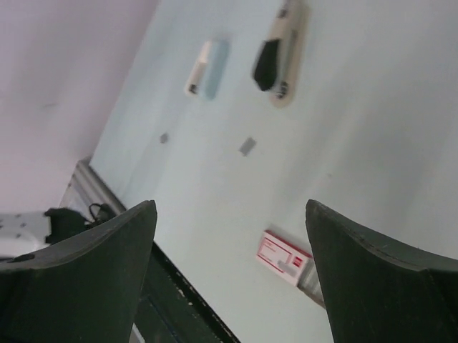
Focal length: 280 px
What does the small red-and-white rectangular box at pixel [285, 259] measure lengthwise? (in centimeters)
6.3 centimeters
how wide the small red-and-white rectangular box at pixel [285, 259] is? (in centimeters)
4.0 centimeters
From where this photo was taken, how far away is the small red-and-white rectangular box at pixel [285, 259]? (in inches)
13.3 inches
